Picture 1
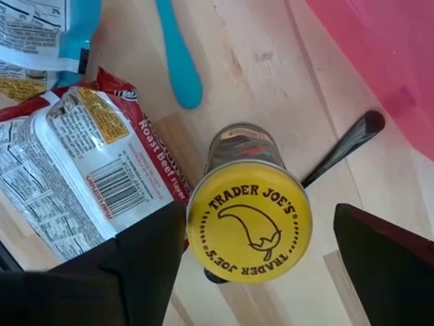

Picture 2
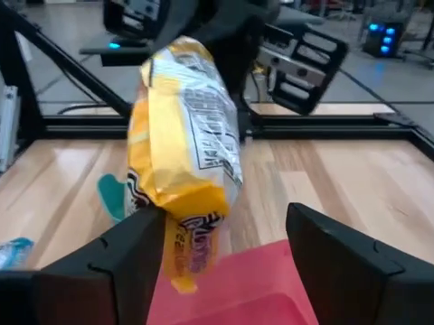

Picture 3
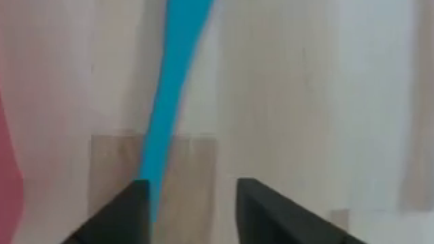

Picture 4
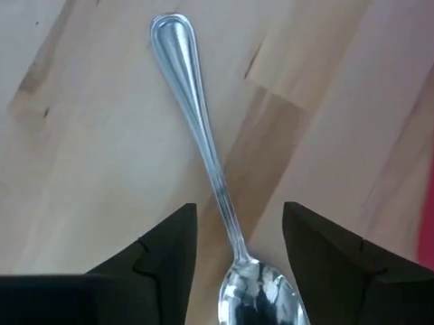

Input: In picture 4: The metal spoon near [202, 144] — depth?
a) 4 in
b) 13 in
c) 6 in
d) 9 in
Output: c) 6 in
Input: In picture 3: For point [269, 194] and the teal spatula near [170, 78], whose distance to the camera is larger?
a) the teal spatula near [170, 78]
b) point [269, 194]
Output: a) the teal spatula near [170, 78]
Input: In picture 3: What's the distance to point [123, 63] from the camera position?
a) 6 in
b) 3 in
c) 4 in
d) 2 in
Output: a) 6 in
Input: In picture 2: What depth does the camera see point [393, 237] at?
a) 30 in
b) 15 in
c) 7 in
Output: b) 15 in
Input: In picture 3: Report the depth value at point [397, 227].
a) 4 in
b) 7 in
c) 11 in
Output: b) 7 in
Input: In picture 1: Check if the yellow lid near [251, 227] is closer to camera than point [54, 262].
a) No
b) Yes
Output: b) Yes
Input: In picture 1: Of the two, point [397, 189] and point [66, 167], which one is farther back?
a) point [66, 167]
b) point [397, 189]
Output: b) point [397, 189]
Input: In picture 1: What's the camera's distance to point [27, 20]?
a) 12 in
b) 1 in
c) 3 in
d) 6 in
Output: d) 6 in
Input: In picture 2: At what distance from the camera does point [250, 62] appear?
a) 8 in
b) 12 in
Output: a) 8 in
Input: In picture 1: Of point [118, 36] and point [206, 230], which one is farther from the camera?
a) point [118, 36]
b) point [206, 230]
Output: a) point [118, 36]
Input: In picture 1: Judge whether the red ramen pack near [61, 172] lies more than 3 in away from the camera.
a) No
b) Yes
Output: b) Yes
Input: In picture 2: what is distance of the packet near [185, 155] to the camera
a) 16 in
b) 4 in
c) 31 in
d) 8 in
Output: b) 4 in
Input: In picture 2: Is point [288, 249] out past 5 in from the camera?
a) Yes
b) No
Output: a) Yes
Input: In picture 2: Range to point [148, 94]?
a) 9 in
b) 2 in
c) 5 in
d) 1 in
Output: c) 5 in
